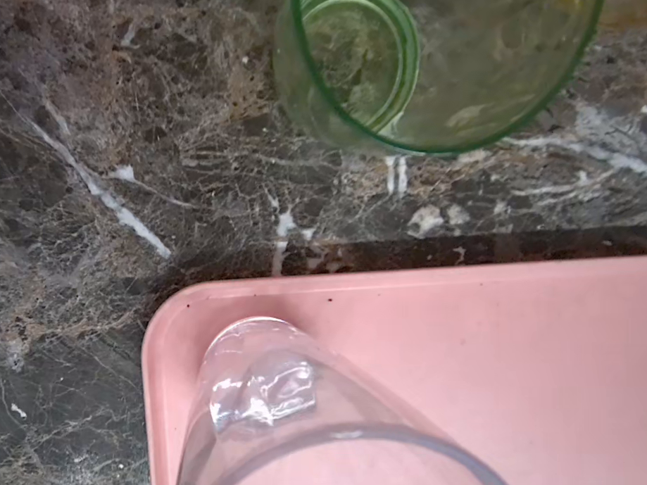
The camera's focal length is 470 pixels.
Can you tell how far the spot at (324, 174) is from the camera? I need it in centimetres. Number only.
23.7

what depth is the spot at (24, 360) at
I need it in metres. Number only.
0.203

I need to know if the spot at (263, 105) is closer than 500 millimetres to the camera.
yes

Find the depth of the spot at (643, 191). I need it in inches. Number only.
11.0

